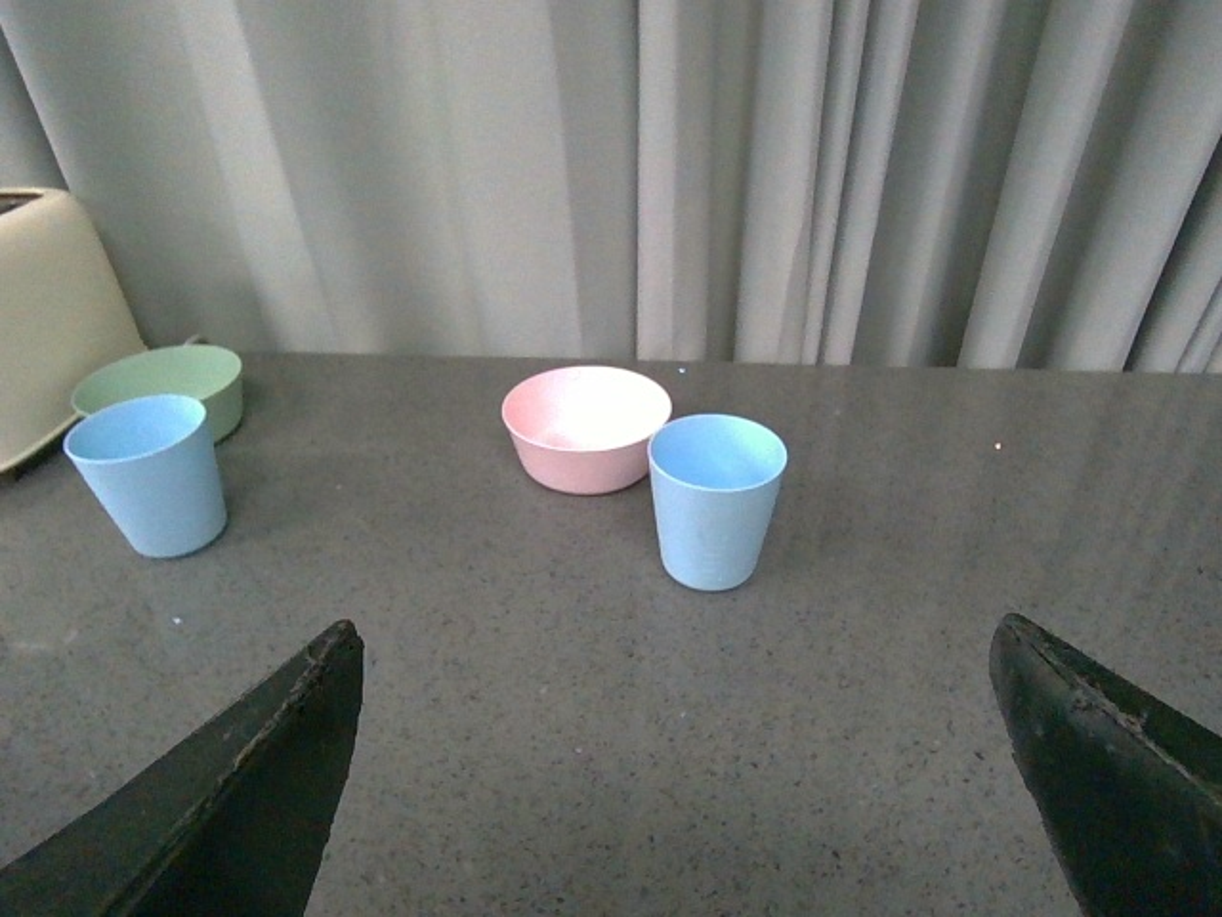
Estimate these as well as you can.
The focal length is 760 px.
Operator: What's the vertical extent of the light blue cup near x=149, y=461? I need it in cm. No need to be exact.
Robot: 8 centimetres.
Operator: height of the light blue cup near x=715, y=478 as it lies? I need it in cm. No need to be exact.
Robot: 8 centimetres.
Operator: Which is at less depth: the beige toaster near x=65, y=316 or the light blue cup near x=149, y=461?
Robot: The light blue cup.
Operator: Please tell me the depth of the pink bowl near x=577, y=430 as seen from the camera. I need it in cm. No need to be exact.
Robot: 60 centimetres.
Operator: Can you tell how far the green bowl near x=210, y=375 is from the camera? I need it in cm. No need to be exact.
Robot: 64 centimetres.
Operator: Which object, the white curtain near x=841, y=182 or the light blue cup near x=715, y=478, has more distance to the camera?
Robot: The white curtain.
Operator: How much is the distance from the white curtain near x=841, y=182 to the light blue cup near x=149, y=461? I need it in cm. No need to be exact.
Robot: 52 centimetres.
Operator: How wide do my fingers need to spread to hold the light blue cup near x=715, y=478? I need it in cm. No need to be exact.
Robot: 7 centimetres.
